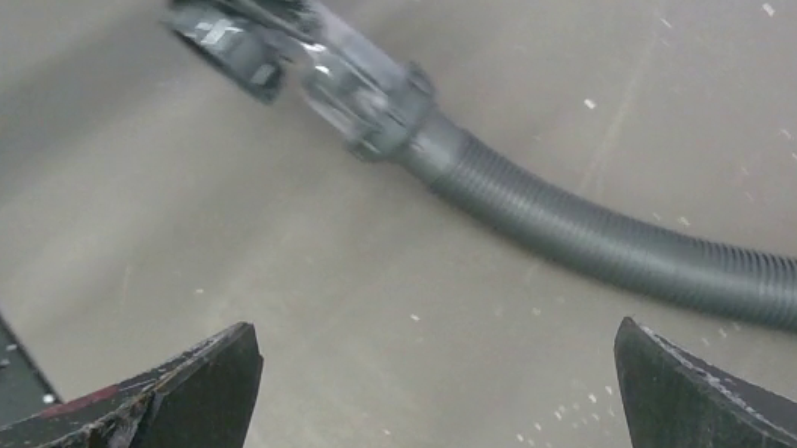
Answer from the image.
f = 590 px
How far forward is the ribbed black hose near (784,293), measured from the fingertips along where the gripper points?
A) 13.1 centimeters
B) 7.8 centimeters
A) 13.1 centimeters
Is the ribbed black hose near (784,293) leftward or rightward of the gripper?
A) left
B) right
B) right
